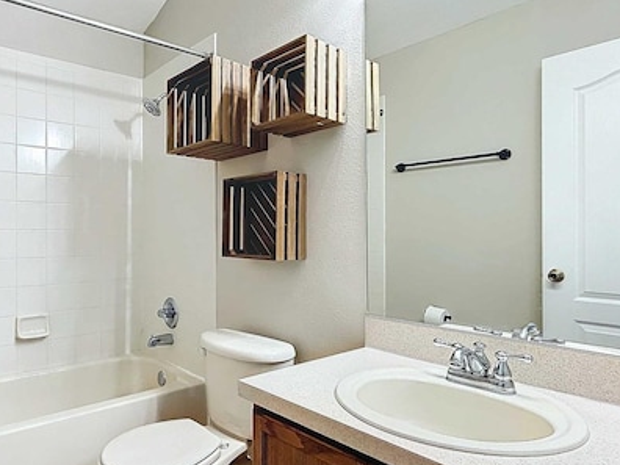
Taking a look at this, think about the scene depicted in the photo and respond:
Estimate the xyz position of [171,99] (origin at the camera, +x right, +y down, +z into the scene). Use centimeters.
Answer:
(-61, -58, 189)

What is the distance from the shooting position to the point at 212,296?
2.07 m

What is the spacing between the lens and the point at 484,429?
1.06 meters

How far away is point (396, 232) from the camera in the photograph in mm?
1440

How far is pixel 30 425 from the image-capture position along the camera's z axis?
1.56m

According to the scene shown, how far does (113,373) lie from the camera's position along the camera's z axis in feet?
7.99

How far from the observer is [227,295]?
6.53 feet

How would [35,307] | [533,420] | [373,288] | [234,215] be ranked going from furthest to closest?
[35,307], [234,215], [373,288], [533,420]

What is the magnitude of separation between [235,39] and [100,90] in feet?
3.35

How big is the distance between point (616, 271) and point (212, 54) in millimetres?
1803

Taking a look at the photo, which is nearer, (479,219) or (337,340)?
(479,219)

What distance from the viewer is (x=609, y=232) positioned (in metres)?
1.08

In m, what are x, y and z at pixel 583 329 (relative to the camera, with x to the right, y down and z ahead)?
(0.62, 0.23, 1.10)

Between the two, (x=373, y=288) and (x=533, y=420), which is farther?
(x=373, y=288)

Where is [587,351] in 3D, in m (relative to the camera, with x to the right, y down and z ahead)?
(0.62, 0.27, 1.08)

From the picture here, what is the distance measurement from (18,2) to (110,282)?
1506 mm

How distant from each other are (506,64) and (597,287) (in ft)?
1.98

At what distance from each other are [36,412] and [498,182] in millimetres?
2376

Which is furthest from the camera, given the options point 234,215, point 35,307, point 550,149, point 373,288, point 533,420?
point 35,307

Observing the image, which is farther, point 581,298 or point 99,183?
point 99,183

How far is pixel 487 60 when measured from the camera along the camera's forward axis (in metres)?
1.29

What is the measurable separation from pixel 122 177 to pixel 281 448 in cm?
208

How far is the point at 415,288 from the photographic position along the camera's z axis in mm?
1391
